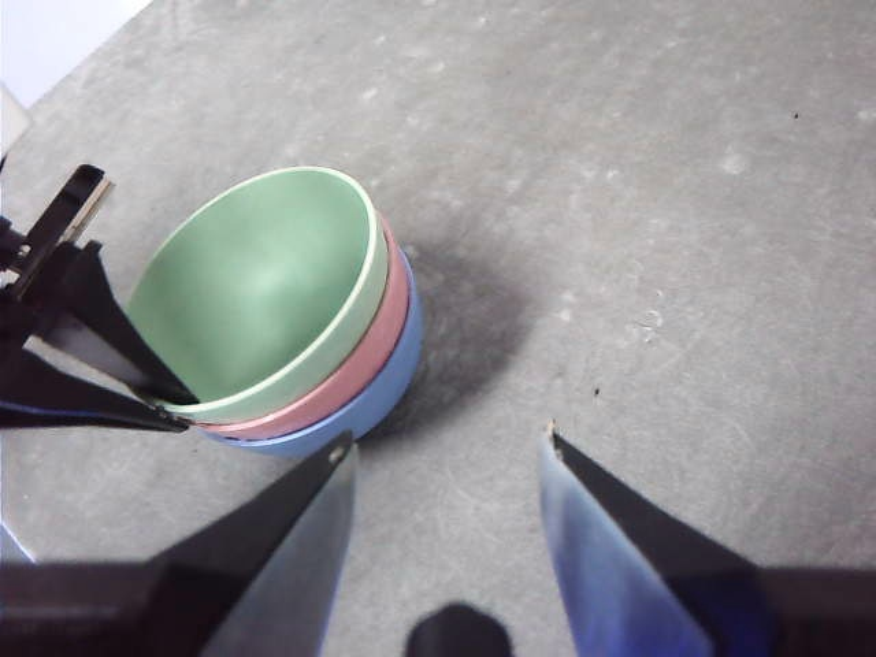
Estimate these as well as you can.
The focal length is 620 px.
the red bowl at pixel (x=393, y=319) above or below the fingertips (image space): Above.
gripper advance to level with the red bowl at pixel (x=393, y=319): 17.0 cm.
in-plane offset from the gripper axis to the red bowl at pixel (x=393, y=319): Left 2.7 cm, then down 3.4 cm.
